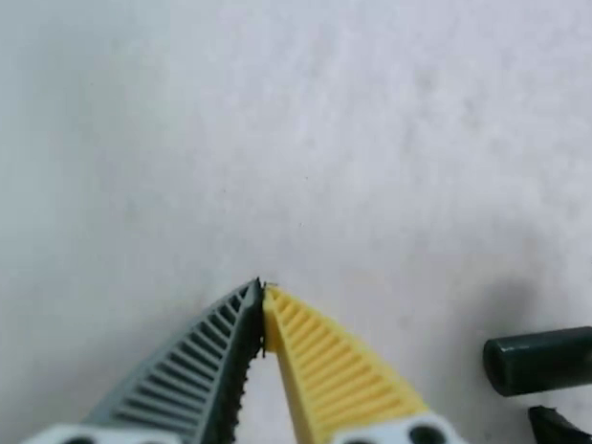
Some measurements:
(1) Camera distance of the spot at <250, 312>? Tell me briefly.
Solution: The depth of the spot at <250, 312> is 11.8 centimeters.
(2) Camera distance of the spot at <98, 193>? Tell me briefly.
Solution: The depth of the spot at <98, 193> is 17.7 centimeters.
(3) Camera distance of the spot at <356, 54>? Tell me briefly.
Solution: The depth of the spot at <356, 54> is 18.6 centimeters.
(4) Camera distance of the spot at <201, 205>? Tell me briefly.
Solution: The depth of the spot at <201, 205> is 17.4 centimeters.
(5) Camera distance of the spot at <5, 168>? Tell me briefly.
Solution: The depth of the spot at <5, 168> is 18.2 centimeters.
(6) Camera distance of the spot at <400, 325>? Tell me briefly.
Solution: The depth of the spot at <400, 325> is 15.8 centimeters.
